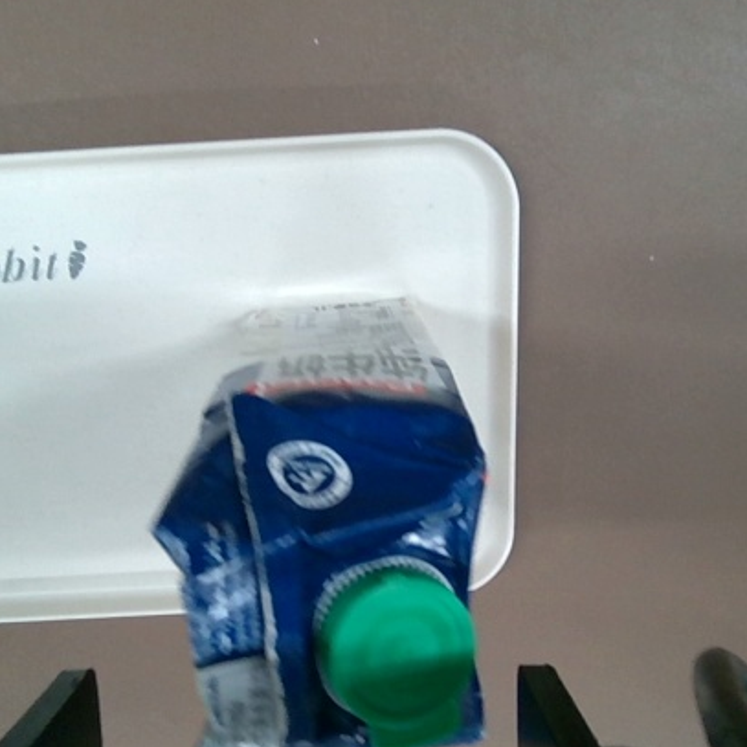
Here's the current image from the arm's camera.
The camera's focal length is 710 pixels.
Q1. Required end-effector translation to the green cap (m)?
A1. right: 0.019; up: 0.020; back: 0.026

